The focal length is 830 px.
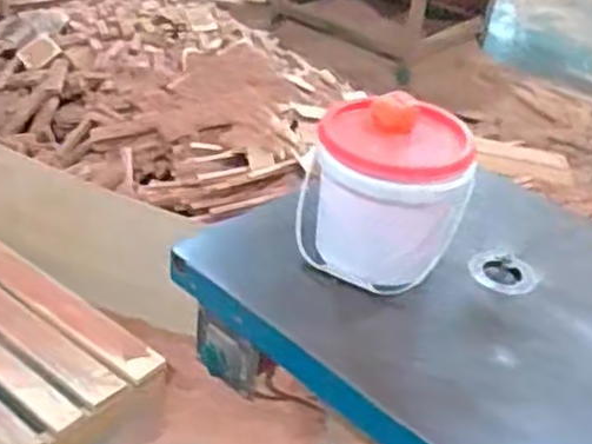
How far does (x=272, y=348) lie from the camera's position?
106.9 cm

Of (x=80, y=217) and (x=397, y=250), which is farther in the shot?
(x=80, y=217)

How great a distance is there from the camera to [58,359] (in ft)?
6.12

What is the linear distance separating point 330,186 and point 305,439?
908 millimetres

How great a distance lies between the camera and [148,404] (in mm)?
1831

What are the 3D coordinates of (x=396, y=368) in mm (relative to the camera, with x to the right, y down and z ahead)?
(116, 171, 975)

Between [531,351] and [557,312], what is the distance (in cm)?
9.3

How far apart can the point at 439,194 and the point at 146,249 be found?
1280 mm

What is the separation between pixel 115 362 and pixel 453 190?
44.01 inches

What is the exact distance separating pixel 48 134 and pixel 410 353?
188.8 cm

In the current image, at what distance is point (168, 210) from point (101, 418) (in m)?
0.68

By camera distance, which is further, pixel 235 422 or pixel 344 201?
pixel 235 422

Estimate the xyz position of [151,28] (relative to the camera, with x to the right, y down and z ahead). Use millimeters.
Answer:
(-502, -670, 2841)

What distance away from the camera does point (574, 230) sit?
4.421ft

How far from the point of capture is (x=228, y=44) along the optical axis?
282.3 cm

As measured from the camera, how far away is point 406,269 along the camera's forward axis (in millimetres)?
1100

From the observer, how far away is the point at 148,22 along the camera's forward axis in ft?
9.34

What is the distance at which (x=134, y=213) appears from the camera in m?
2.21

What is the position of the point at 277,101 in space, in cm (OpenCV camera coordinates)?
(-6.1, -38.2, 263.2)

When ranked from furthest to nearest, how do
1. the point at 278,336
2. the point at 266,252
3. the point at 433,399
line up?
the point at 266,252 > the point at 278,336 > the point at 433,399

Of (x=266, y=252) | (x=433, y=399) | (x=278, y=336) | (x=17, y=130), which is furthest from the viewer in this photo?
(x=17, y=130)

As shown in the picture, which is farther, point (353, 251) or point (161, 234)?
point (161, 234)

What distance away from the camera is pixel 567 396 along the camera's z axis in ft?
3.24
